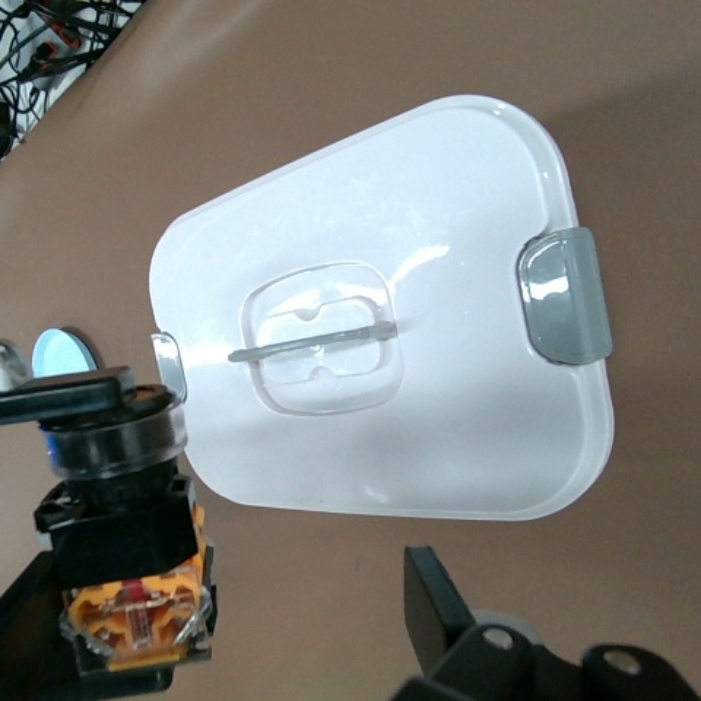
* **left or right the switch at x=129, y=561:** Left
